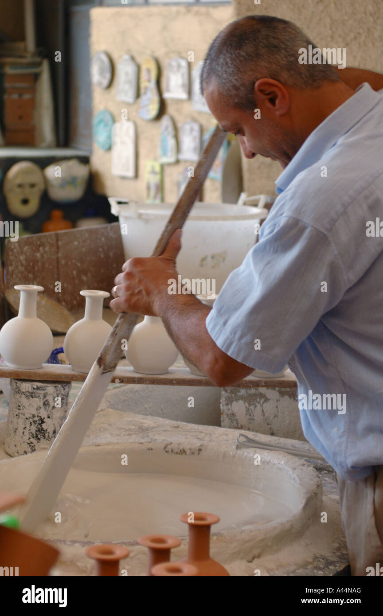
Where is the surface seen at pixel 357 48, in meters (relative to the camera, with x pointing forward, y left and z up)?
(4.62, -1.11, 1.73)

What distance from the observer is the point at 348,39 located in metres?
4.69

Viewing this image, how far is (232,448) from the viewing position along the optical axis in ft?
8.64

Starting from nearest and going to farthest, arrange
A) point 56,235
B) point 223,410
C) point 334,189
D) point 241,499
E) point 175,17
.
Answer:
1. point 334,189
2. point 241,499
3. point 223,410
4. point 56,235
5. point 175,17

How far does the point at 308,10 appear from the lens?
4.85 m

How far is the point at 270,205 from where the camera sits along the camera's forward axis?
5836 mm

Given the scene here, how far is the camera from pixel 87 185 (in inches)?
332

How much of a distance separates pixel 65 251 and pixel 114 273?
0.57 meters

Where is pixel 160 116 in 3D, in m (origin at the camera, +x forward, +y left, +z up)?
(7.42, 0.33, 2.05)

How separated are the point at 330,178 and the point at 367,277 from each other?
0.72ft

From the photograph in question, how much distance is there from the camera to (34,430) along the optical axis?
110 inches

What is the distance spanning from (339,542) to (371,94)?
136 centimetres

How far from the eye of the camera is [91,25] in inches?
320

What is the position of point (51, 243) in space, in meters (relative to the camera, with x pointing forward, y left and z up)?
(5.00, 1.01, 0.47)

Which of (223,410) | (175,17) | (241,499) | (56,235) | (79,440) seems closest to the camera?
(79,440)

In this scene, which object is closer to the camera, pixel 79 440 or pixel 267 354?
pixel 267 354

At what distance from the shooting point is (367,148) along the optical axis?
56.2 inches

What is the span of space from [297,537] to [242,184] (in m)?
4.67

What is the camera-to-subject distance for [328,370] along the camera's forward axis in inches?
60.7

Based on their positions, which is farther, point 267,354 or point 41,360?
point 41,360

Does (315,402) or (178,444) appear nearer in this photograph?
(315,402)

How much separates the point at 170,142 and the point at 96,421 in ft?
15.5

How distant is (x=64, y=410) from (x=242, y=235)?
8.50 ft
